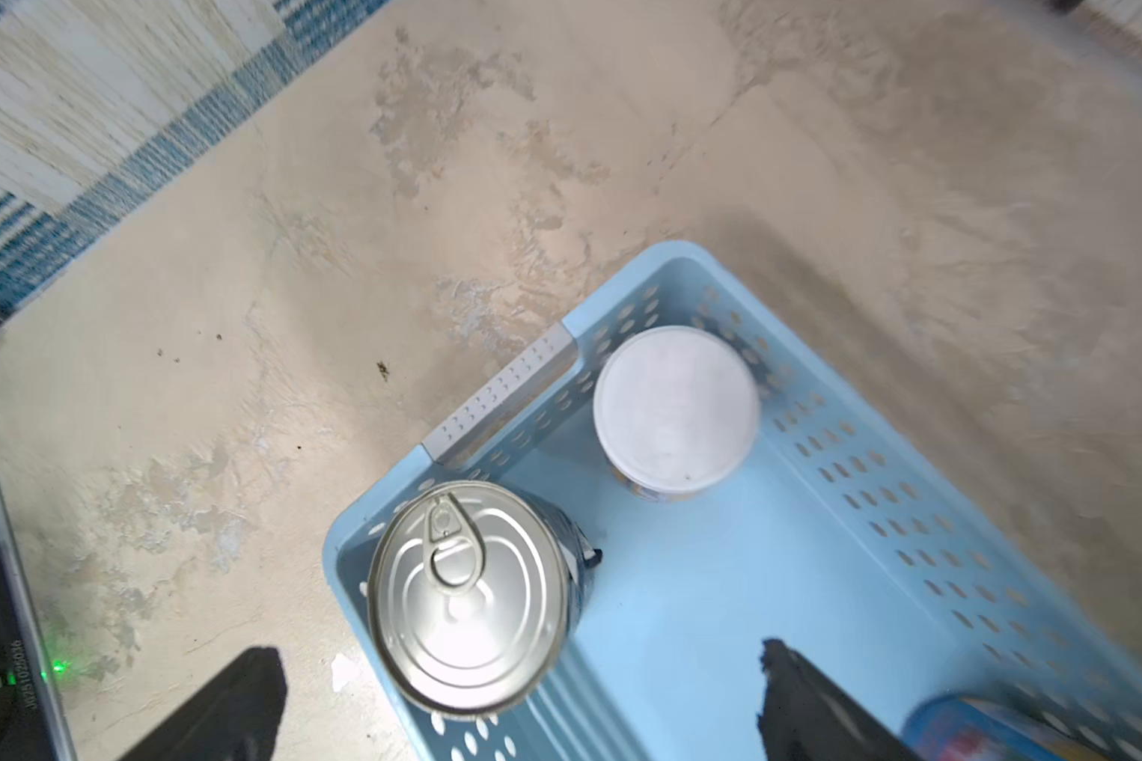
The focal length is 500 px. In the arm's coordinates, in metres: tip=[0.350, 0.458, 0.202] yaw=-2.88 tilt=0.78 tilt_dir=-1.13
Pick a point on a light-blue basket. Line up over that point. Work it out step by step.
Light-blue basket: at (839, 554)
Spot straight below the gripper: (563, 630)
Gap right in the picture ≈ 0.130 m
Gap up in the picture ≈ 0.025 m
Picture right, in the arm's axes = (cos(yaw), sin(yaw)) = (cos(-2.88), sin(-2.88)) = (-0.966, -0.259)
Picture up, in the arm's axes = (-sin(yaw), cos(yaw)) = (0.259, -0.966)
Move = gap right · picture right + gap up · picture up = 0.130 · (-0.966, -0.259) + 0.025 · (0.259, -0.966) = (-0.119, -0.058) m
Target = tip + move = (0.350, 0.458) + (-0.119, -0.058) = (0.231, 0.400) m
Length of the move = √((-0.119)² + (-0.058)²) = 0.132 m
Lined up before the move (within 0.02 m)? 0.132 ≥ 0.02, so no
